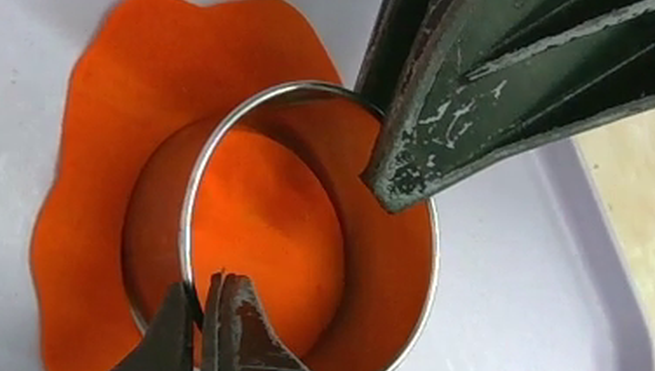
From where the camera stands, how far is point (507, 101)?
0.538 ft

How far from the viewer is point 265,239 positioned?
18.8 centimetres

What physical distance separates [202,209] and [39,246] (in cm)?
4.0

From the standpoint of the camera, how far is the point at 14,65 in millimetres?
157

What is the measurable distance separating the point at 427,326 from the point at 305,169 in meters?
0.063

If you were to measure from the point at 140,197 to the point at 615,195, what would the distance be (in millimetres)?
200

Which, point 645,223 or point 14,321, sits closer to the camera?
point 14,321

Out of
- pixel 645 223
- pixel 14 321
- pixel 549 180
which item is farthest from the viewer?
pixel 645 223

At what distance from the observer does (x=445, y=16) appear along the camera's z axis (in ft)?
0.492

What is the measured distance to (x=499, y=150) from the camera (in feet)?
0.556

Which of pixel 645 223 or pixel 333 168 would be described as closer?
pixel 333 168

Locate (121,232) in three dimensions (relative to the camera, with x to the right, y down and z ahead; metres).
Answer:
(-0.047, 0.011, 0.166)

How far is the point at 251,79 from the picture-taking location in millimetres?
194

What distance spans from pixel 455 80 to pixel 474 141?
1.7 centimetres

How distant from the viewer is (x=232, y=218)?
7.19 inches

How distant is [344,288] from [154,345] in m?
0.098

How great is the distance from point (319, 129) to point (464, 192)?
0.233ft

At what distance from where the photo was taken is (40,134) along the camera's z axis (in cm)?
15.9

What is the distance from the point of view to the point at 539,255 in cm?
26.1

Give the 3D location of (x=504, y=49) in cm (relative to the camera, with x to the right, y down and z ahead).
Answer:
(3.4, -2.7, 15.7)

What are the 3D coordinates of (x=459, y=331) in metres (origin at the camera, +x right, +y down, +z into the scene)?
(0.038, 0.044, 0.233)

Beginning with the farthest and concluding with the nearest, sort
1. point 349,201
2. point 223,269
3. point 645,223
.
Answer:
point 645,223 → point 349,201 → point 223,269

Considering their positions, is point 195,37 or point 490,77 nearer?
point 490,77
